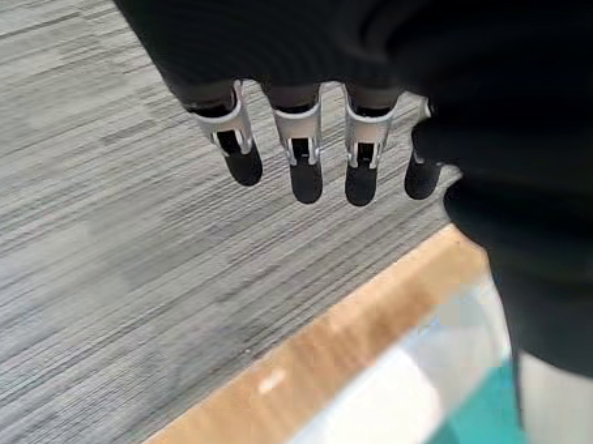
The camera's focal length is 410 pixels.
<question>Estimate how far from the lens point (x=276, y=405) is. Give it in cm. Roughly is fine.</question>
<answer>Close to 19 centimeters.</answer>
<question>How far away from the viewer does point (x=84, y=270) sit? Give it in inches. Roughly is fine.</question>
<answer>Close to 23 inches.</answer>
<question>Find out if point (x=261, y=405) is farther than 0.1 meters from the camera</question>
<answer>yes</answer>
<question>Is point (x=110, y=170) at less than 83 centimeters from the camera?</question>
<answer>yes</answer>
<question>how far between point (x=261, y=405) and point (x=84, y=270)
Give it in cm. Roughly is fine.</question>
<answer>approx 49 centimeters</answer>
